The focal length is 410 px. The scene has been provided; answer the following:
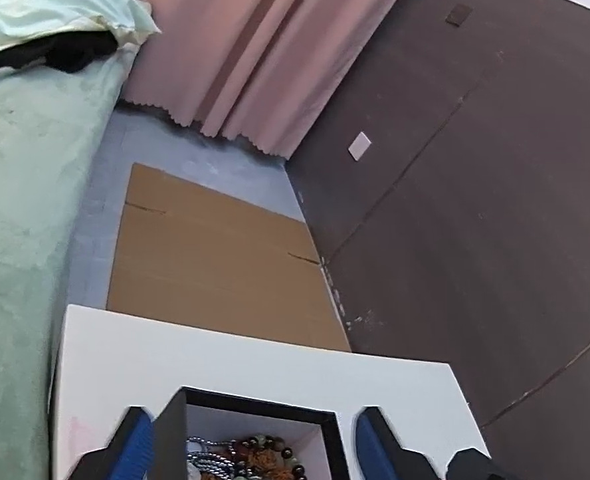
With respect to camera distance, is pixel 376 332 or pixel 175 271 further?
pixel 376 332

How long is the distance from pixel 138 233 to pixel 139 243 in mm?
43

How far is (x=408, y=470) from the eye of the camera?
0.268 ft

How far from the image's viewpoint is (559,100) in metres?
0.794

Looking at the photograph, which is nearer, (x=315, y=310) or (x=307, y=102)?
(x=315, y=310)

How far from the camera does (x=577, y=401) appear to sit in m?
0.576

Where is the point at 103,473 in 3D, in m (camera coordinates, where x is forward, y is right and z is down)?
(0.071, -0.041, 0.050)

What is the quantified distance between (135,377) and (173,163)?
1.238m

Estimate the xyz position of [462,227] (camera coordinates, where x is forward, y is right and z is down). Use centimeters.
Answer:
(95.6, 41.5, -4.1)

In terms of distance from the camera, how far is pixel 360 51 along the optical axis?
1.585 meters

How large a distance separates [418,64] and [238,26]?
0.637 m

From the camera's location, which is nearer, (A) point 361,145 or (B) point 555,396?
(B) point 555,396

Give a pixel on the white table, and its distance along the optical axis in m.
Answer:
(248, 364), 0.306 m

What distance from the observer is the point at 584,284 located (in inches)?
25.49

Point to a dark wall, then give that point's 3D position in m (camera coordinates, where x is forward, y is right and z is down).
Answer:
(547, 211), at (0.765, 0.546, -0.082)

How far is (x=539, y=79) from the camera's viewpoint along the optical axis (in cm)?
85.2

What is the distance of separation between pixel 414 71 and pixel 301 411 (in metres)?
1.322

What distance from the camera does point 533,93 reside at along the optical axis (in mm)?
863

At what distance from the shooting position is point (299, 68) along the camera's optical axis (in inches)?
59.95
